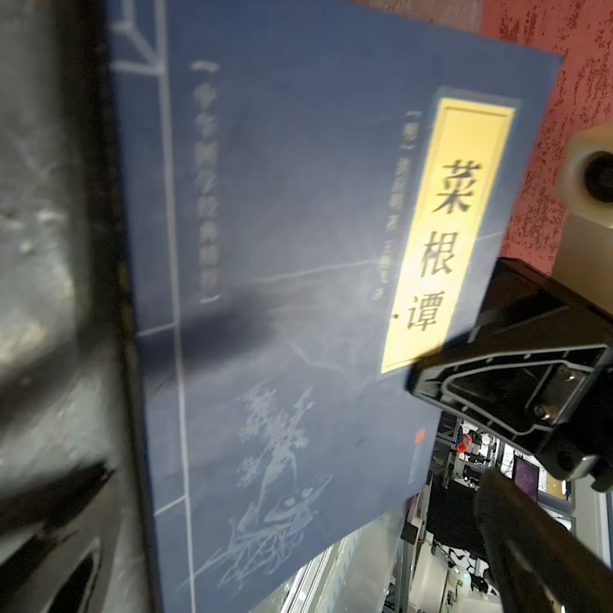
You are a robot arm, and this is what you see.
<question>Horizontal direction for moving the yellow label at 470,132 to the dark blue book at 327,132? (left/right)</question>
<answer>left</answer>
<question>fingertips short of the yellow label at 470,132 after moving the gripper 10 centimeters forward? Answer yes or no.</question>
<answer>no</answer>
